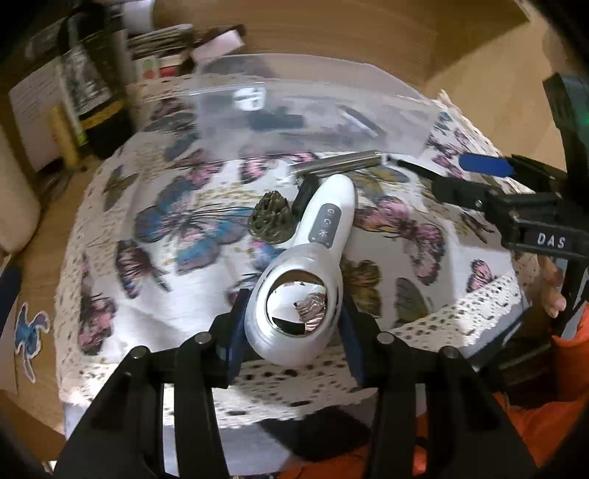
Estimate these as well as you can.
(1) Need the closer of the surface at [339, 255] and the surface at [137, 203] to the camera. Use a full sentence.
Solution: Of the two, the surface at [339, 255] and the surface at [137, 203], the one nearest the camera is the surface at [339, 255].
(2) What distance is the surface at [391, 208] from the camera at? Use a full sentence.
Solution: From the lens, the surface at [391, 208] is about 184mm away.
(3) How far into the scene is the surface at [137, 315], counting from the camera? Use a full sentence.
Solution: The surface at [137, 315] is at a depth of 104mm.
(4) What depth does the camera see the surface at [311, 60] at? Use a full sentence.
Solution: The depth of the surface at [311, 60] is 248mm.
